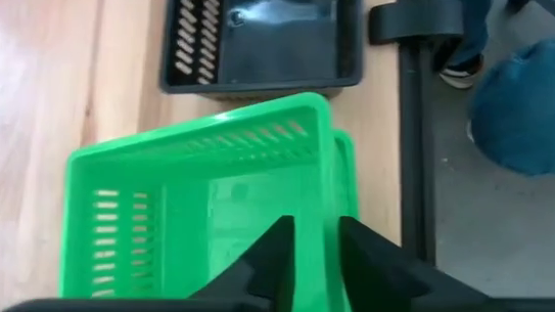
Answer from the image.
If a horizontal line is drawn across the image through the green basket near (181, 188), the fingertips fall below it.
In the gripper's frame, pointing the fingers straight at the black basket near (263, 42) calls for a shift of 3 cm left and 6 cm up.
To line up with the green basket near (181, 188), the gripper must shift left.
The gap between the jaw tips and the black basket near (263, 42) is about 18 cm.
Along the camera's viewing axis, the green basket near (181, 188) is 23 cm out.
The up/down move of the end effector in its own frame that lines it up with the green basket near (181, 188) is 3 cm down.
